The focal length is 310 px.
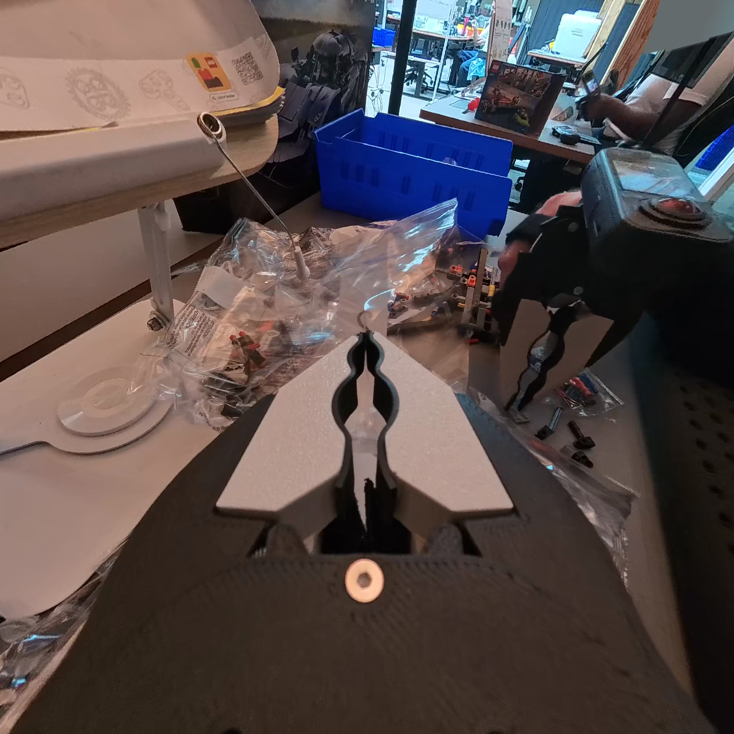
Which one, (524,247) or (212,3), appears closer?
(212,3)

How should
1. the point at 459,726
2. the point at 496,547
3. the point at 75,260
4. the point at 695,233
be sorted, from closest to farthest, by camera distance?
the point at 459,726, the point at 496,547, the point at 695,233, the point at 75,260

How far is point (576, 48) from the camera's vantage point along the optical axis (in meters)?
4.533

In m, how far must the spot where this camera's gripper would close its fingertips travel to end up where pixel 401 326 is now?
0.179

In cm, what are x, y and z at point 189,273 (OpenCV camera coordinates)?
(-20.4, -10.8, 35.4)

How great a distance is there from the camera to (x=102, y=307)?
1.001ft

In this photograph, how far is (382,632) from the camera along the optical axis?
0.044 metres

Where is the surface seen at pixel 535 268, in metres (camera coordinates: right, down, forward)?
(0.119, -0.069, 0.216)

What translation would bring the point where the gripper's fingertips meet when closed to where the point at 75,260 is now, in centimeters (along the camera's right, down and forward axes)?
(-32.8, -10.5, 19.4)

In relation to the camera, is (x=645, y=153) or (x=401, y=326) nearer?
(x=645, y=153)

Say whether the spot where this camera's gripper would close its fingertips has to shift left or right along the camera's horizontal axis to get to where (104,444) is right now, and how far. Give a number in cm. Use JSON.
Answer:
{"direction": "left", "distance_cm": 18.0}

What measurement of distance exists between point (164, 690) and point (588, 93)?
2177 mm

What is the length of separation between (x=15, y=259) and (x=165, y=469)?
331 millimetres

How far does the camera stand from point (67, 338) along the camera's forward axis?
0.904ft

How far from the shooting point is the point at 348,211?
1.641ft

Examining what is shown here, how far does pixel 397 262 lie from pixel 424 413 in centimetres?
31.9

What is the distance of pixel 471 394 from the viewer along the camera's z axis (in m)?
0.290

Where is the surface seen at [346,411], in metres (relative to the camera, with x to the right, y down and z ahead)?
(-0.007, 0.015, 0.104)

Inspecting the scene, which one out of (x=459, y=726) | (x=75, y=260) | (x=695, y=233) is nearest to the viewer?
(x=459, y=726)

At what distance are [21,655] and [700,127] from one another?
7.572ft

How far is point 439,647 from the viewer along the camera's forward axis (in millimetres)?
42

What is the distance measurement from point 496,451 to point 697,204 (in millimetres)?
155

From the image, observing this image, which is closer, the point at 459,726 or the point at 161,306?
the point at 459,726

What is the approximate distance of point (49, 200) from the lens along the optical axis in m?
0.117

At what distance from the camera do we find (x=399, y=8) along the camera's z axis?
4150 mm

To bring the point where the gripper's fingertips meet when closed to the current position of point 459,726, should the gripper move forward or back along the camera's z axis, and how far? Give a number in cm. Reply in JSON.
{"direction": "back", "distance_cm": 11.5}

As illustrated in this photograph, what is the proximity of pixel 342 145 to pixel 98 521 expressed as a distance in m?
0.484
